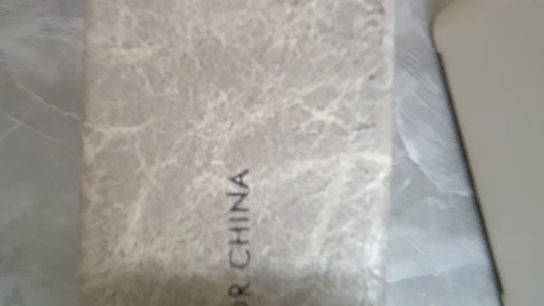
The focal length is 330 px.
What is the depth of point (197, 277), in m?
0.066
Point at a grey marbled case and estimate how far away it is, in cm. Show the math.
Position in the image: (233, 158)
Endpoints: (81, 190), (388, 200)
Size in pixels = sqrt((388 - 81)**2 + (200 - 190)**2) = 307 px
True size ~ 6.1 cm
Distance = focal length * true size / size in pixels = 330 * 6.1 / 307 = 6.6 cm
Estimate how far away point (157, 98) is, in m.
0.067
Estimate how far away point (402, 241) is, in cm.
24.8
